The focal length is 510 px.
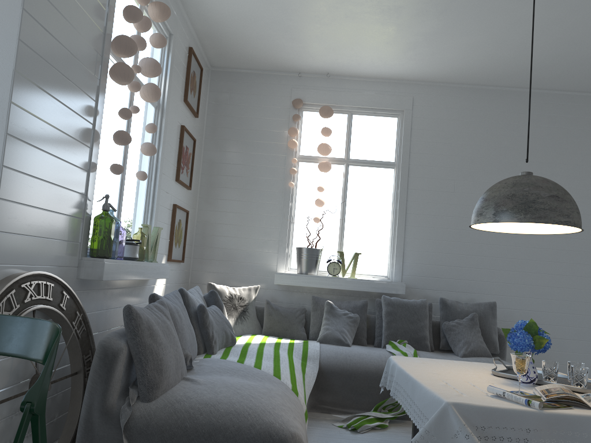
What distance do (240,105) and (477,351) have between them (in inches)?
153

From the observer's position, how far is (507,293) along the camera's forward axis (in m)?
6.02

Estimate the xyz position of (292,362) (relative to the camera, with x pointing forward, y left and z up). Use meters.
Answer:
(4.28, 0.02, -1.10)

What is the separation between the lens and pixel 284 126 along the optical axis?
6.26m

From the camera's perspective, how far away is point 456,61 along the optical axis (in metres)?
5.61

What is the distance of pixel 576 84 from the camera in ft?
19.6

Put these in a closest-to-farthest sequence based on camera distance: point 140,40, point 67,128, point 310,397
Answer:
point 67,128 → point 140,40 → point 310,397

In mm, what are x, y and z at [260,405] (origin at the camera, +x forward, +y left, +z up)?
(2701, 184, -924)

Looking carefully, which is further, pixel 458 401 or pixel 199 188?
pixel 199 188

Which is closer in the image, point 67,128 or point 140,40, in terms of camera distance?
point 67,128

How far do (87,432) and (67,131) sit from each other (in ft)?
5.29

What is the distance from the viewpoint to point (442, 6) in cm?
452

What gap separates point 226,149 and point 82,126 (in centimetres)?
324

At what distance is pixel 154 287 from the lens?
476 centimetres

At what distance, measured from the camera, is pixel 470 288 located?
6.04m

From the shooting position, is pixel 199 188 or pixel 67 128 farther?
pixel 199 188

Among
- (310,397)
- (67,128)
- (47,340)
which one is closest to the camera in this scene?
(47,340)

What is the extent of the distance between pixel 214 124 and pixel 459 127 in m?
2.98

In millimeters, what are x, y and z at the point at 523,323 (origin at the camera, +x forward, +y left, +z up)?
(2917, -1301, -531)

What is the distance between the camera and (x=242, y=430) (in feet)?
8.24

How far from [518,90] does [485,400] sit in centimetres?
493

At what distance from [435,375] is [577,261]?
13.2 feet

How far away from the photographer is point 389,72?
19.9 ft
